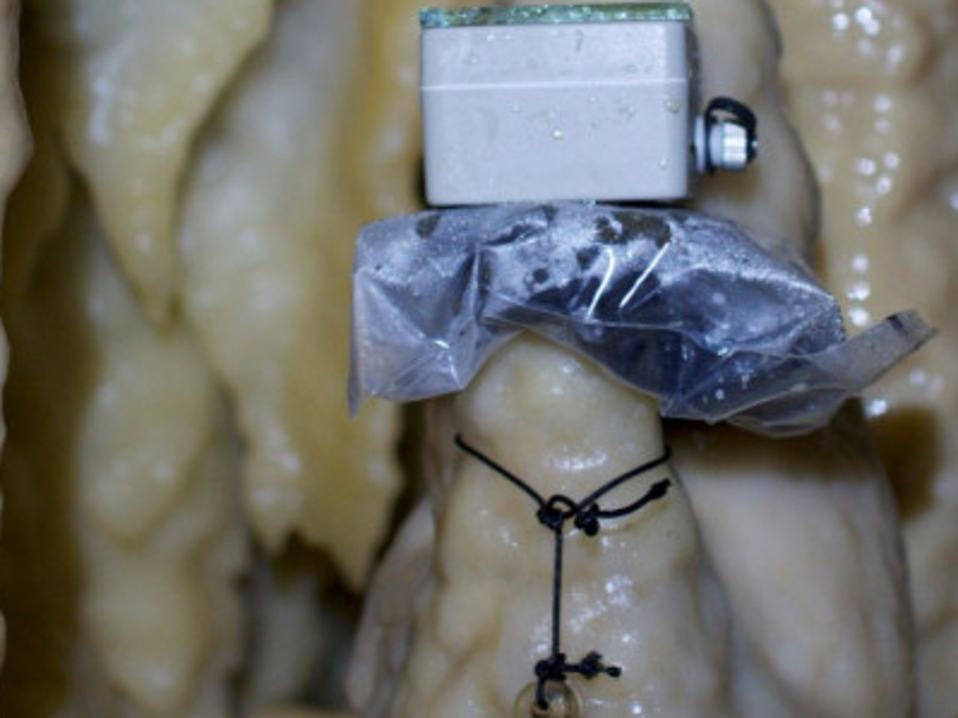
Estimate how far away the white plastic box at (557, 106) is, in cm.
59.9
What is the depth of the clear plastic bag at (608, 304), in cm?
59.9
